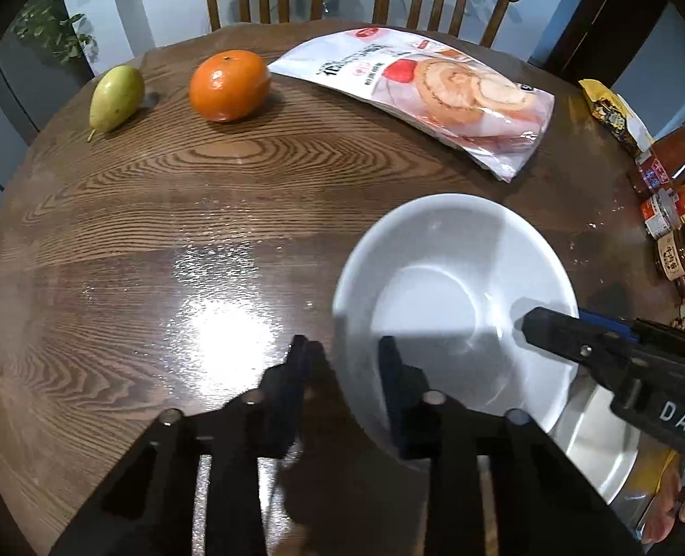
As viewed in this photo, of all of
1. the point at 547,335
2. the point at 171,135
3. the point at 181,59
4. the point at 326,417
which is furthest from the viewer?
the point at 181,59

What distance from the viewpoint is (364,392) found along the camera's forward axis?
9.1 cm

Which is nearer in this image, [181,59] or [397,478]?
[397,478]

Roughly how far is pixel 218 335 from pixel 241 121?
15.7 cm

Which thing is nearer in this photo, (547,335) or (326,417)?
(547,335)

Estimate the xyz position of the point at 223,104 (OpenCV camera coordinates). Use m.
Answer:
(-0.081, -0.117, 0.151)

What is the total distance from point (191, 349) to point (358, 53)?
25.7cm

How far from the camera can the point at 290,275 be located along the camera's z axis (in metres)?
0.147

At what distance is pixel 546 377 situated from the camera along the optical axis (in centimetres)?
10.2

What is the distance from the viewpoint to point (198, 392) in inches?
4.83

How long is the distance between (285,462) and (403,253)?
118 millimetres

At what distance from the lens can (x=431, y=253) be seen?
5.18 inches

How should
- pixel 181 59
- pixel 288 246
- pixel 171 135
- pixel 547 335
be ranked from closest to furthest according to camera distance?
pixel 547 335 < pixel 288 246 < pixel 171 135 < pixel 181 59

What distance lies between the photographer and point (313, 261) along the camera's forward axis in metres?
0.151

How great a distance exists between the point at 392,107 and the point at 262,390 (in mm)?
185

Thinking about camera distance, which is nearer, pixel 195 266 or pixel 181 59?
pixel 195 266

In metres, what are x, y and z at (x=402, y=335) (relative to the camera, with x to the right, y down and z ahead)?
(0.029, 0.029, 0.134)

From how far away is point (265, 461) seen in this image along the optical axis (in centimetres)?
11.6

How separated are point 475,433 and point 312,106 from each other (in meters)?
0.227

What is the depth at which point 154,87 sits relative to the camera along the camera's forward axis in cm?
19.8

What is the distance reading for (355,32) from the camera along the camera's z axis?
8.40 inches

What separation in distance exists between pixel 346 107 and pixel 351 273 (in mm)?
163

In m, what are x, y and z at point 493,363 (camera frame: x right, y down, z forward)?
(0.080, 0.046, 0.130)
